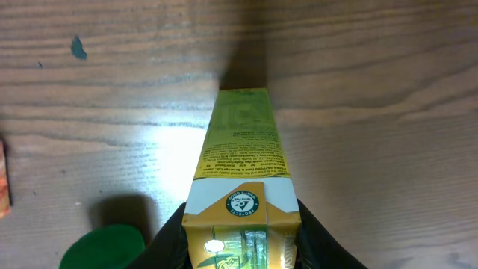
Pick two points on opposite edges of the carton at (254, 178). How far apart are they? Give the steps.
True size ≈ 3.6 cm
Endpoints: (194, 178), (290, 178)
Size in the image = 290 - 194 = 96 px
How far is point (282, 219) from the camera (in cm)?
7.3
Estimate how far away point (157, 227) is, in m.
0.245
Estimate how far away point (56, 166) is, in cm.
21.1
